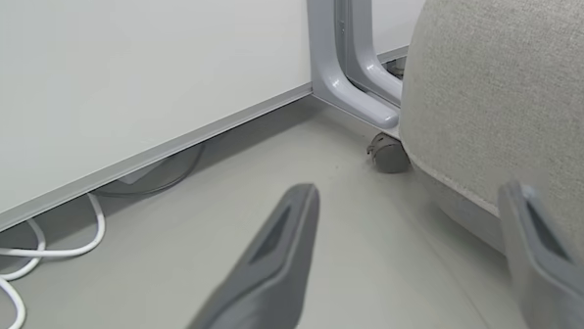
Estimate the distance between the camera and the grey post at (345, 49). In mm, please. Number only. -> 762
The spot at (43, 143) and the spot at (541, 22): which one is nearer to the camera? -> spot at (541, 22)
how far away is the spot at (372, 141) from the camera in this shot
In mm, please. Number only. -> 688
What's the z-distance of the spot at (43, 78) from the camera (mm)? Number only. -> 529
